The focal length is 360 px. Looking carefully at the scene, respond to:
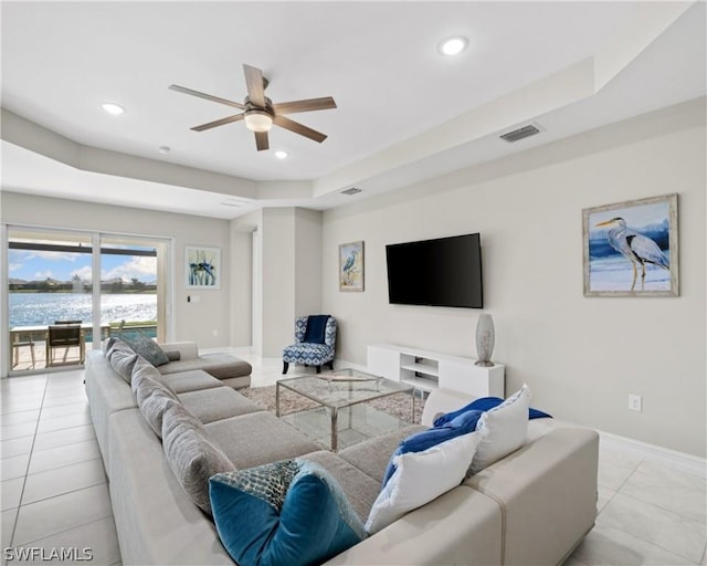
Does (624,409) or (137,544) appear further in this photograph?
(624,409)

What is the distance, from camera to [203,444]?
1.25 m

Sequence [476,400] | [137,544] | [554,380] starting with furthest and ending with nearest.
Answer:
[554,380] > [476,400] > [137,544]

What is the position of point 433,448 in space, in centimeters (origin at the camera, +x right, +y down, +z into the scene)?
(28, 57, 123)

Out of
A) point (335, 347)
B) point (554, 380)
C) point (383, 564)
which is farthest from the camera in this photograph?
point (335, 347)

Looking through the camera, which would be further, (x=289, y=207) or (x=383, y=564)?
(x=289, y=207)

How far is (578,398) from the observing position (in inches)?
126

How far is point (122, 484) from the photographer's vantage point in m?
1.41

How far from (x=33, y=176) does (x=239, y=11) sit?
382 centimetres

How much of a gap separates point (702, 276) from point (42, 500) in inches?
183

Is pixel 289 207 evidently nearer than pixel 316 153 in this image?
No

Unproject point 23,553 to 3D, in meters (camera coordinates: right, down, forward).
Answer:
(-1.63, 1.34, 1.76)

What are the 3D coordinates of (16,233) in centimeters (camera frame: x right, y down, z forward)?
(-487, -71, 513)

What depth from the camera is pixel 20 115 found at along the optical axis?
338 centimetres

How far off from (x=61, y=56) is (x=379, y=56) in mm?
2296

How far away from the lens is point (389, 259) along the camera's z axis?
4.89m

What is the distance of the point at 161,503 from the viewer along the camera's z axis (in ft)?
3.68

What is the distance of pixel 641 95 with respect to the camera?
2559 millimetres

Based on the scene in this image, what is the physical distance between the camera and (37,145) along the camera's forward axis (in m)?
3.57

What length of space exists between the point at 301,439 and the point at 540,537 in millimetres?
1275

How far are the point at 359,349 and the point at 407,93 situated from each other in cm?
369

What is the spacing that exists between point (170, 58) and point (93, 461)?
304 centimetres

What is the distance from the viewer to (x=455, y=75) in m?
2.78
